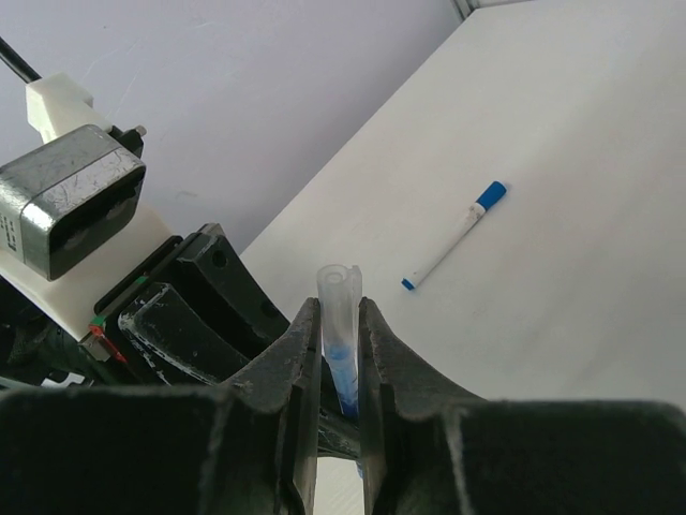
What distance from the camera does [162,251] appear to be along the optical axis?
0.603ft

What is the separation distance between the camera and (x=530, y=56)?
551 millimetres

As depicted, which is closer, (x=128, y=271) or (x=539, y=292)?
(x=128, y=271)

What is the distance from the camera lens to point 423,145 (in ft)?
1.88

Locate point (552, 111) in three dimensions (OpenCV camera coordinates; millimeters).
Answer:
(229, -163, 462)

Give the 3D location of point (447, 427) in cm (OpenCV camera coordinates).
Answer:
(0.8, 1.4, 3.4)

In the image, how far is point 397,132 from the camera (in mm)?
639

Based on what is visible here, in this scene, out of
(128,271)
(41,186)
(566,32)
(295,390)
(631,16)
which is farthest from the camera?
(566,32)

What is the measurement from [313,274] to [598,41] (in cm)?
44.1

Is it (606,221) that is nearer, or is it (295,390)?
(295,390)

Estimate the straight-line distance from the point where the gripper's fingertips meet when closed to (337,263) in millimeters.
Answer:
383

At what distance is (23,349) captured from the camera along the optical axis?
0.724 feet

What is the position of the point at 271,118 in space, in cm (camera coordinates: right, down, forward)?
(-12.9, -23.9, 71.9)

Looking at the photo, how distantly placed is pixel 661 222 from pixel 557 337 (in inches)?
4.69

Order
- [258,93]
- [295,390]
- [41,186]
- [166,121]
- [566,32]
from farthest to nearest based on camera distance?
1. [258,93]
2. [166,121]
3. [566,32]
4. [41,186]
5. [295,390]

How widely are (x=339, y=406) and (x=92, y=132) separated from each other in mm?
142

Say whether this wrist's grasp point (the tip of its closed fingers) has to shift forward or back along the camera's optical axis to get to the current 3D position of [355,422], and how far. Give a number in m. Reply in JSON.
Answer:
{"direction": "forward", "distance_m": 0.031}

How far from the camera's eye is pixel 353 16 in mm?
713

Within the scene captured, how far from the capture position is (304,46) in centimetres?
69.7

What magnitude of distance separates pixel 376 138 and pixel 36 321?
0.55m

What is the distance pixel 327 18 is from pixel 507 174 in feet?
1.47

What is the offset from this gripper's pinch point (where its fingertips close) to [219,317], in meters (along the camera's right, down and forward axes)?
(-0.055, 0.010, 0.037)

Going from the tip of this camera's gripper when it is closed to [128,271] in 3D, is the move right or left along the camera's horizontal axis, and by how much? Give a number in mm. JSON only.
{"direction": "left", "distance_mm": 89}

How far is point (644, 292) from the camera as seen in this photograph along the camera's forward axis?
11.55 inches

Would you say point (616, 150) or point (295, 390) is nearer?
point (295, 390)

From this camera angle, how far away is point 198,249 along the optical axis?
0.18 meters

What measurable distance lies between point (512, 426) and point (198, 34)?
0.72m
